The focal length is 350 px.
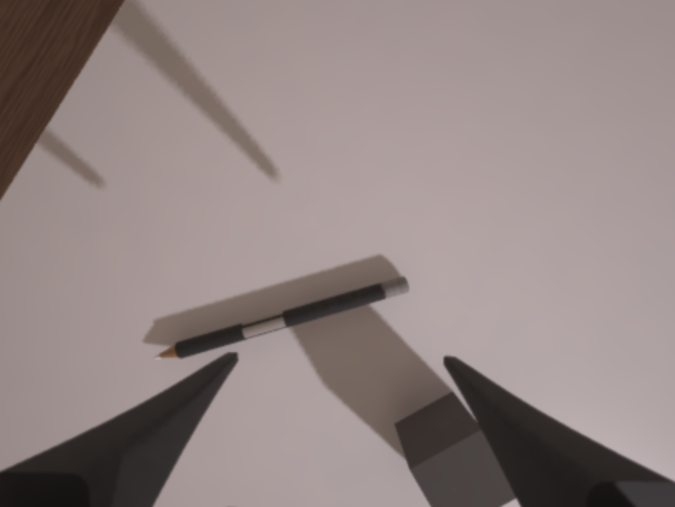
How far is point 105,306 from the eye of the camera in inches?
7.57

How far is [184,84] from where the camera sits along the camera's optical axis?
185 millimetres

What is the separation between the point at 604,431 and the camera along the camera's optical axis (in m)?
0.203

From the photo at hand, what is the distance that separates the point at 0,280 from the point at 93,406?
8.4cm

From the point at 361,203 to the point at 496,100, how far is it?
0.092 metres

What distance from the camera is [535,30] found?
0.187 meters

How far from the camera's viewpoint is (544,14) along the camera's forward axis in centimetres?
18.6

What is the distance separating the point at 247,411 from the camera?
0.198m

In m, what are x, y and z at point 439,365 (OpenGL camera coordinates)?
(0.059, -0.064, -0.198)

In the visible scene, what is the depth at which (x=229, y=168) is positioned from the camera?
0.619 ft

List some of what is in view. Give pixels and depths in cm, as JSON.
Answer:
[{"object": "cube", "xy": [452, 460], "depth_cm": 16.1}, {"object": "pen", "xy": [287, 318], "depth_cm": 18.5}]

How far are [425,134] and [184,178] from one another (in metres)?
0.132

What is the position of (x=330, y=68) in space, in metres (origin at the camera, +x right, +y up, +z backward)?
(-0.004, 0.098, -0.186)

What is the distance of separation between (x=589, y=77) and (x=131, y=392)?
305mm

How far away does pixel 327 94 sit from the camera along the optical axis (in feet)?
0.613
